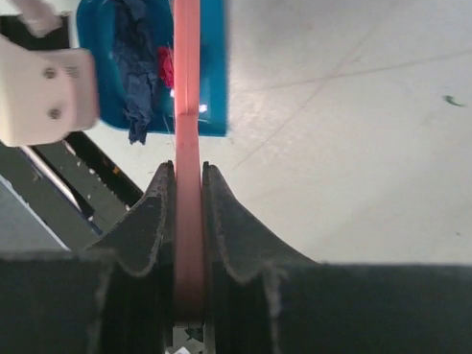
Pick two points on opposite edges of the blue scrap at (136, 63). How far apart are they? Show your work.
True span ~ 3.3 cm
Edge pixels: (117, 65), (157, 62)
Span in pixels = sqrt((157 - 117)**2 + (65 - 62)**2) = 40 px
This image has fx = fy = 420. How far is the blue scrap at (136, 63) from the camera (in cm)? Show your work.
Depth = focal length * true span / span in pixels = 420 * 3.3 / 40 = 34.6 cm
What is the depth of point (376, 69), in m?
0.28
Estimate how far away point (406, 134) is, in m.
0.28
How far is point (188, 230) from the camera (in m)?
0.10
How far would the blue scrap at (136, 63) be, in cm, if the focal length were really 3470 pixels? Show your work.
Depth = focal length * true span / span in pixels = 3470 * 3.3 / 40 = 286.3 cm
